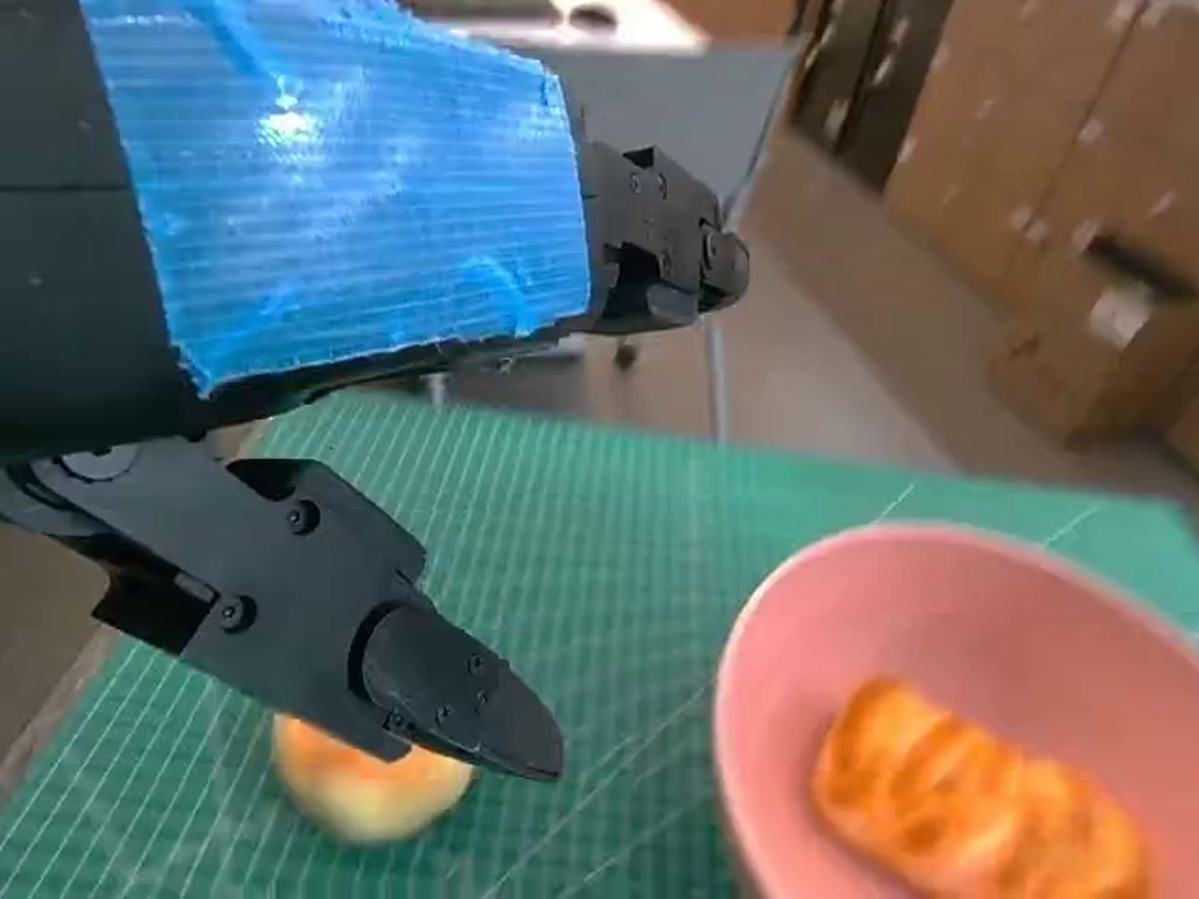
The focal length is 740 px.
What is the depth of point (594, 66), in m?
1.058
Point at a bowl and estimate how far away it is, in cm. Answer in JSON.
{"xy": [1001, 632], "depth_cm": 29.9}
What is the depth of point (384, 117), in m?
0.064
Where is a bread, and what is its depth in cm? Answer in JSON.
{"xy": [368, 800], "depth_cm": 25.9}
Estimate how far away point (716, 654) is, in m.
0.361
